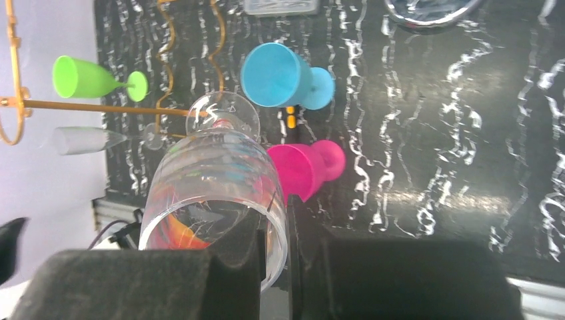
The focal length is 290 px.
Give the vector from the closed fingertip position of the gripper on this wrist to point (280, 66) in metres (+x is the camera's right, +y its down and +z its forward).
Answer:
(0.005, -0.158, 0.270)

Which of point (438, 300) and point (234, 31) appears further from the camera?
point (234, 31)

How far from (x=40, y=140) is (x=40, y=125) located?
0.038 m

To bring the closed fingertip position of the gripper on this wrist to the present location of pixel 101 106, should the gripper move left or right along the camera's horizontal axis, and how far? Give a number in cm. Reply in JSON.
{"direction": "left", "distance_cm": 28.2}

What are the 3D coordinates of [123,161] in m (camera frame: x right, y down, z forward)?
(-0.438, -0.006, 0.790)

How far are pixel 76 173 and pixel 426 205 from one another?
2.940 feet

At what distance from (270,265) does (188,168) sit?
2.10 inches

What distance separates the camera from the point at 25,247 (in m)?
0.725

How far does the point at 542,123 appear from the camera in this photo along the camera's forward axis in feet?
1.258

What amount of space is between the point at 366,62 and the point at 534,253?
37.3cm

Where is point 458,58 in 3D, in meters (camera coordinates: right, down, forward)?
(0.255, -0.153, 0.418)

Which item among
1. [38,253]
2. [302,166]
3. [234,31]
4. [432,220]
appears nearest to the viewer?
[302,166]

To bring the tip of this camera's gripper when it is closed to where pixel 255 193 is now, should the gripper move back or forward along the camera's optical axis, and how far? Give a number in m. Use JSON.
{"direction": "back", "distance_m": 0.036}

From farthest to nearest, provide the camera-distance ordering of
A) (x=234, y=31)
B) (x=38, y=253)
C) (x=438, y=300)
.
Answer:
(x=38, y=253), (x=234, y=31), (x=438, y=300)

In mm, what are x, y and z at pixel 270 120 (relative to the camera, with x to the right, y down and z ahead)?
(-25, -84, 568)

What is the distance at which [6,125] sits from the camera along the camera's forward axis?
2.219 feet

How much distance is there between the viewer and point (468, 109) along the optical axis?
1.376 feet

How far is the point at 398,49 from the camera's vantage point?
1.481 ft

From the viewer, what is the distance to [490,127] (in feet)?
1.345

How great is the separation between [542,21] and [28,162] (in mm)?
1052

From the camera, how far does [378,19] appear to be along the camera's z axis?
46.0cm

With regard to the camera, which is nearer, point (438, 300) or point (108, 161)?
point (438, 300)

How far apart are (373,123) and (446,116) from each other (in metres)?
0.108

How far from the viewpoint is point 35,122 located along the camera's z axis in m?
0.725

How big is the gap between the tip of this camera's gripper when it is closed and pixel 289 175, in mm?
243

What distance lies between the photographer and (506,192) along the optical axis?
1.346 feet

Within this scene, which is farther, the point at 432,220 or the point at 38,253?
the point at 38,253
